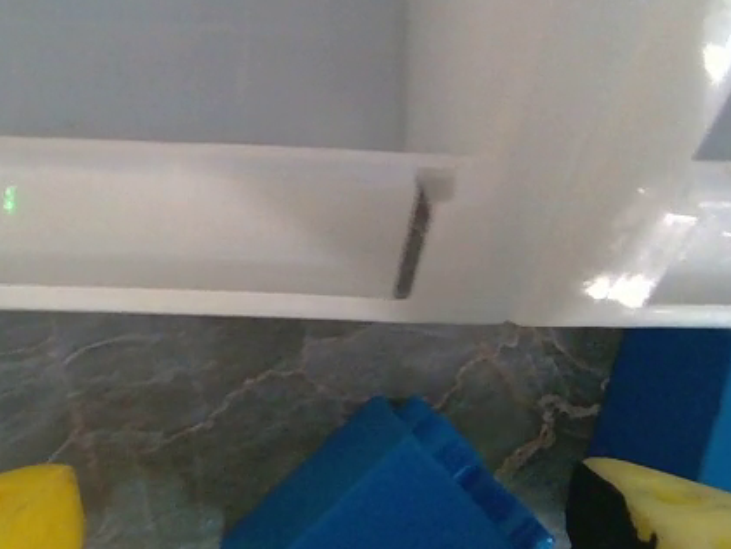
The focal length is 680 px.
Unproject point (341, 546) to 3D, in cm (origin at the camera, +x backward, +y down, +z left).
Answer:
(-9.1, 3.6, 0.3)

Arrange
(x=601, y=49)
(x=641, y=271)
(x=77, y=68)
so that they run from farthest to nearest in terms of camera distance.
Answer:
(x=77, y=68) > (x=641, y=271) > (x=601, y=49)

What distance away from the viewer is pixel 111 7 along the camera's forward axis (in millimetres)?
117

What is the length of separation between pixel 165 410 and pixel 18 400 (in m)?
0.026

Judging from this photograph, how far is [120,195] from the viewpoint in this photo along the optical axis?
86mm

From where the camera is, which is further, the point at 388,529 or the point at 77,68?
the point at 77,68

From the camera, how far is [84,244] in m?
0.088

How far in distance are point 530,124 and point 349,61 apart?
0.053m

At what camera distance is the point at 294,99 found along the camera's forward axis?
0.401ft

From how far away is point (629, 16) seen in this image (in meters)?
0.070

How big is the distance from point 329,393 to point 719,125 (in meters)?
0.088

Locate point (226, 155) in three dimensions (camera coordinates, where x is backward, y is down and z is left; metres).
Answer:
(-0.085, -0.015, 0.018)

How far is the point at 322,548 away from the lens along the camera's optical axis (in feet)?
0.299

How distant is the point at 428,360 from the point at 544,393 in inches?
0.88

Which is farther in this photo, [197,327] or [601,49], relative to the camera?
[197,327]

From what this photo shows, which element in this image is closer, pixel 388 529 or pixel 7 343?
pixel 388 529

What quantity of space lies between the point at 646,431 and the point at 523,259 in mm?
43

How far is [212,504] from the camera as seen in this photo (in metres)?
0.121

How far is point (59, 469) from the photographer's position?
9.0 cm

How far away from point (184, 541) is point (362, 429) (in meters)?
0.040

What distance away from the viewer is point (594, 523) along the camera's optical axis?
88 millimetres

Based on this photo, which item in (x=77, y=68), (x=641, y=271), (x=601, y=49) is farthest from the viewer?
(x=77, y=68)

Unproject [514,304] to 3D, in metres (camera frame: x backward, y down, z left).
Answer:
(-0.097, 0.004, -0.020)
